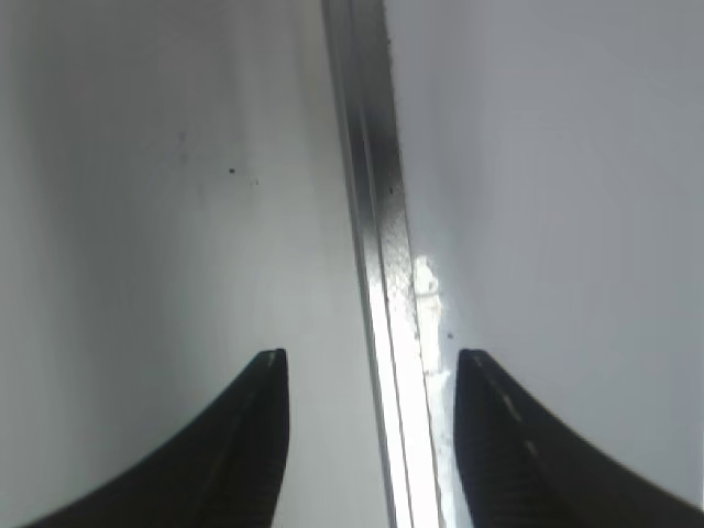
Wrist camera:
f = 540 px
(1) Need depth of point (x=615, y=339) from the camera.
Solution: The depth is 19.0 centimeters.
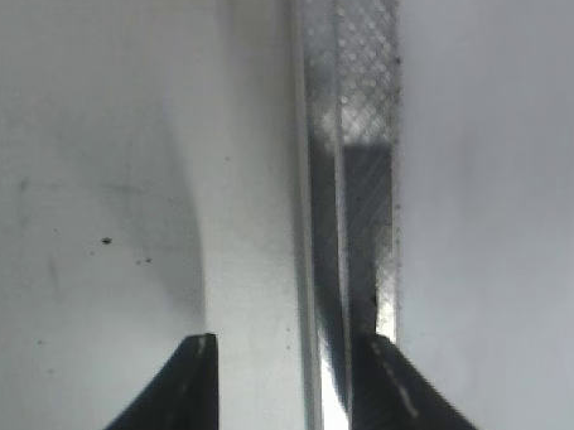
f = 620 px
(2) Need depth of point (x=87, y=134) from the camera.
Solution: The depth is 10.3 centimeters.
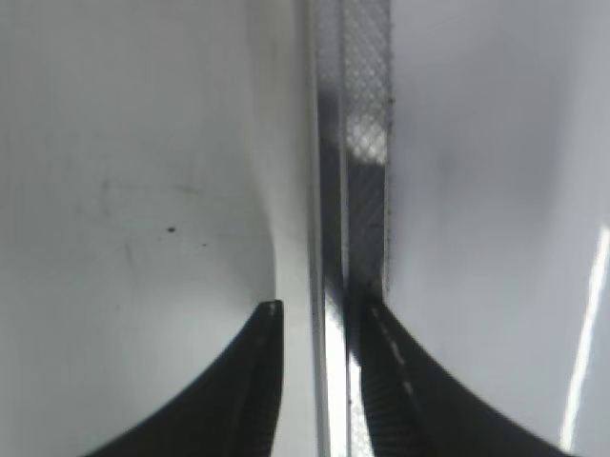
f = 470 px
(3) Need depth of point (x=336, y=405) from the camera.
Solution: The depth is 12.3 centimeters.
